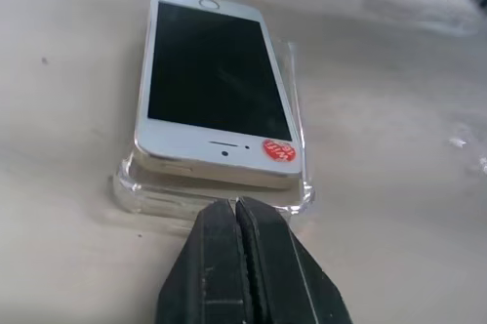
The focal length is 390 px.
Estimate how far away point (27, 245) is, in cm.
9.4
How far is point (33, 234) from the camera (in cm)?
9.6
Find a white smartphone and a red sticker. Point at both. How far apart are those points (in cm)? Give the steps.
White smartphone: pixel (215, 120), depth: about 12.3 cm
Red sticker: pixel (280, 151), depth: about 11.7 cm
Difference in the image plane: about 2.2 cm
Depth difference = 12.3 - 11.7 = 0.6 cm
Straight-line distance = sqrt(difference in the image plane^2 + depth difference^2) = sqrt(2.2^2 + 0.6^2) = 2.3 cm
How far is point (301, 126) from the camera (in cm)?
14.3
